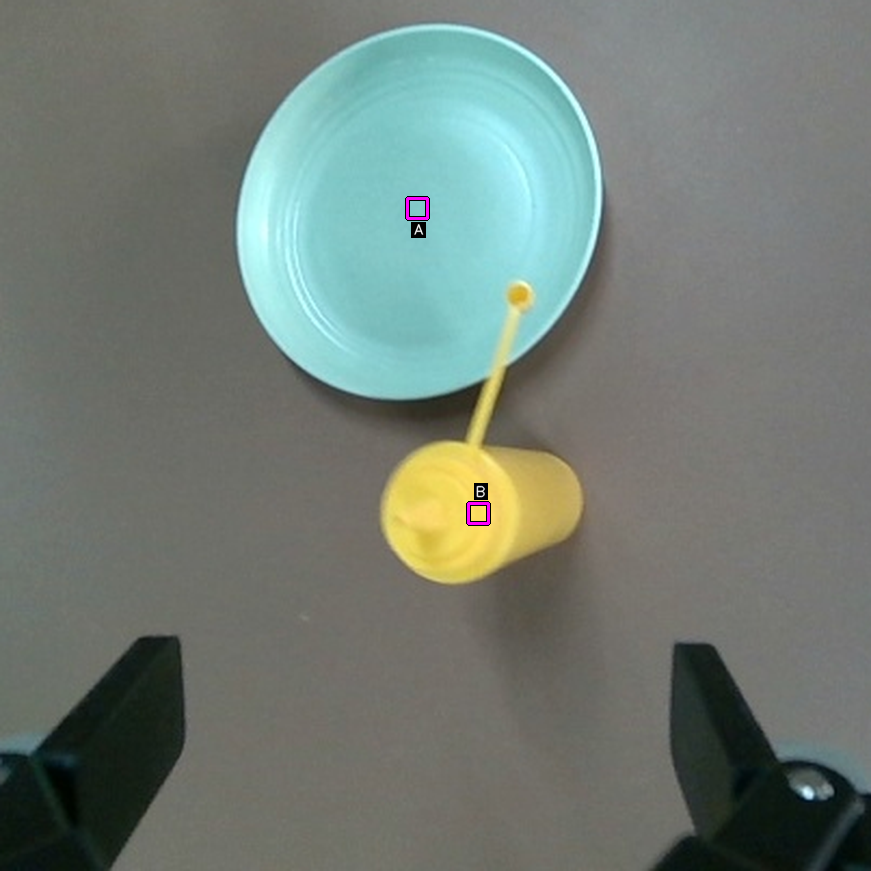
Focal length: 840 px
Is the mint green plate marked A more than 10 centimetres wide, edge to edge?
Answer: yes
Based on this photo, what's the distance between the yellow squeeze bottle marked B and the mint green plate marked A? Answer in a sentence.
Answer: The distance separating the yellow squeeze bottle marked B and the mint green plate marked A is roughly 22.3 centimetres.
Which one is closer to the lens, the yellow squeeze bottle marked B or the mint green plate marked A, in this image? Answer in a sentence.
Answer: Between the yellow squeeze bottle marked B and the mint green plate marked A, the lens is nearest to the yellow squeeze bottle.
